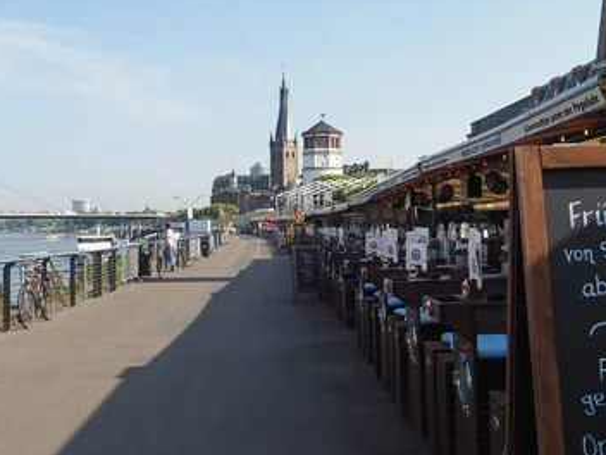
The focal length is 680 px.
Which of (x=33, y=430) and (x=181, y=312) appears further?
(x=181, y=312)

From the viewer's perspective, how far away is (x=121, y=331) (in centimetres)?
1112

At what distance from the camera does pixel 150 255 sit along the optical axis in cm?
2344

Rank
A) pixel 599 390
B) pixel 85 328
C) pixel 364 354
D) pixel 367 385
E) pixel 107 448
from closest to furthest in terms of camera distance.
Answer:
pixel 599 390 < pixel 107 448 < pixel 367 385 < pixel 364 354 < pixel 85 328

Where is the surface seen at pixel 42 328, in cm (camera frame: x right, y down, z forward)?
(-445, 172, 1161)

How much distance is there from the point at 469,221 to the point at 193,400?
13581mm

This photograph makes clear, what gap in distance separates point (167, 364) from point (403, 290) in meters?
3.84

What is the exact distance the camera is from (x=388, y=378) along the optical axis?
661 cm

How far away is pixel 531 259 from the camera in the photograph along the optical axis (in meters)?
2.54

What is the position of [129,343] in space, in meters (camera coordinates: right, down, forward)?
(-2.53, 1.69, 9.96)

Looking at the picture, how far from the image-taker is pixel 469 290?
16.6ft

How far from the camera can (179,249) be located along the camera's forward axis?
29149 mm

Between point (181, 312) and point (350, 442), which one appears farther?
point (181, 312)

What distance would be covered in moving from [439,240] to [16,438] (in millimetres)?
9815

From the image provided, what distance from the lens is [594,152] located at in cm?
264

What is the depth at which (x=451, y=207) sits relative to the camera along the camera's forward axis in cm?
2076

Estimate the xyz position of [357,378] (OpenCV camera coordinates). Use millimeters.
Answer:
(577, 1614, 7386)

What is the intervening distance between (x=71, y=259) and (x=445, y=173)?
26.0ft

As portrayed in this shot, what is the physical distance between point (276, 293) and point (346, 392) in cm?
997

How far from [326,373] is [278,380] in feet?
1.98

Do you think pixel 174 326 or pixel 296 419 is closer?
pixel 296 419

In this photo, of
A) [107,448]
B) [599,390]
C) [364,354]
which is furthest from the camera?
[364,354]

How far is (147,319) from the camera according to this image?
41.2 ft
